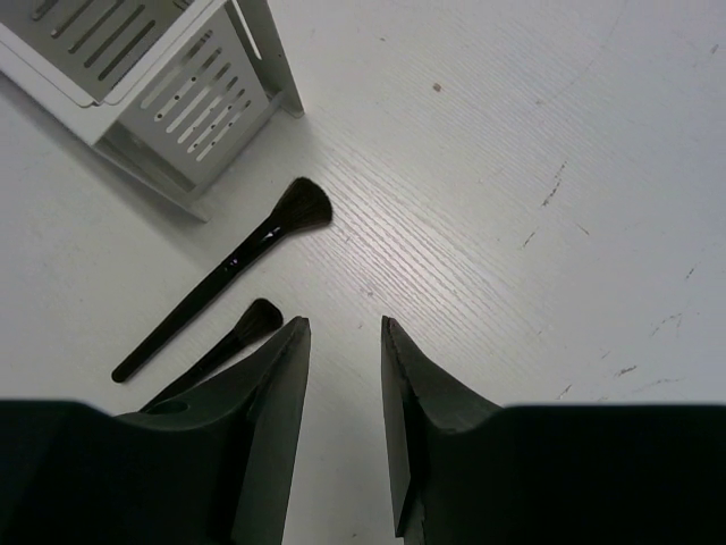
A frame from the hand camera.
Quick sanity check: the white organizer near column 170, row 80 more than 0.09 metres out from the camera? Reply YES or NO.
YES
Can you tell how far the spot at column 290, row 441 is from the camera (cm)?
11.8 centimetres
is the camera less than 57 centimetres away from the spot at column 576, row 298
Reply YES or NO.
YES
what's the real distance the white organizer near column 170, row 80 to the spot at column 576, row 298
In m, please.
0.274 metres
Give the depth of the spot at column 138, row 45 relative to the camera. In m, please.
0.277 metres
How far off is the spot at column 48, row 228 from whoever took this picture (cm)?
32.2 centimetres
